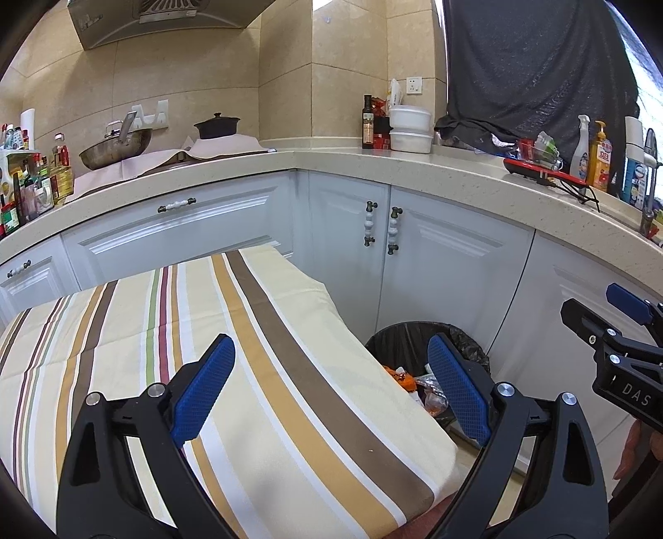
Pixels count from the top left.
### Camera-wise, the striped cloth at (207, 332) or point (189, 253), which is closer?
striped cloth at (207, 332)

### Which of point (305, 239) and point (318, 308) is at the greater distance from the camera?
point (305, 239)

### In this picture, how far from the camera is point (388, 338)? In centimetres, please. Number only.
55.8

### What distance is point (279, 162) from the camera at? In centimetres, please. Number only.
76.6

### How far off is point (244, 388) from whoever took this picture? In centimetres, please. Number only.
22.6

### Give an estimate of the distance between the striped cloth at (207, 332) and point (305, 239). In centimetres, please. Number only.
67.0

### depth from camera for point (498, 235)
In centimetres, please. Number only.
40.4

